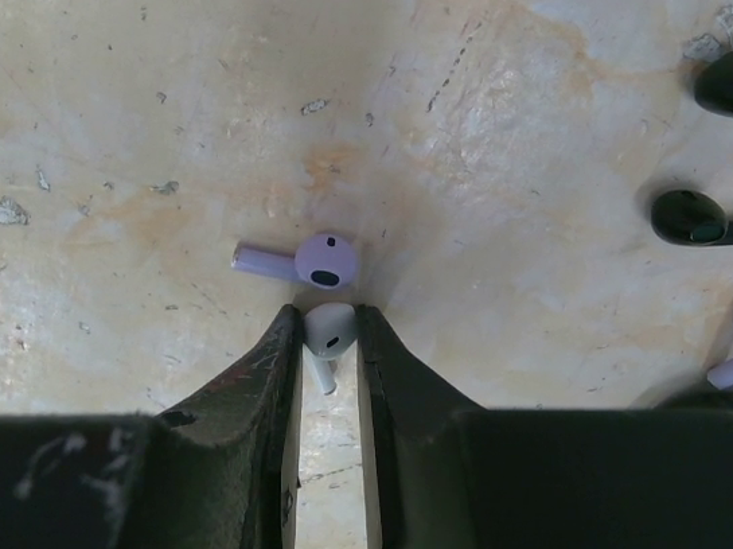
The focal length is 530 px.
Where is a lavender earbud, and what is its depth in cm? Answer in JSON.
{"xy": [324, 263], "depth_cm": 12.6}
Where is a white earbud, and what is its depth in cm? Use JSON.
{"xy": [330, 323], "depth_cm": 14.6}
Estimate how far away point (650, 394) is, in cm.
16.4
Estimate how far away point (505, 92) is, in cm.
11.8
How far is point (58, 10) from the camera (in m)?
0.111
